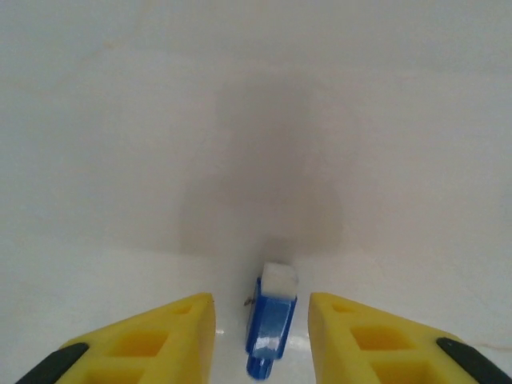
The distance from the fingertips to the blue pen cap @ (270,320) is 1.0 centimeters.
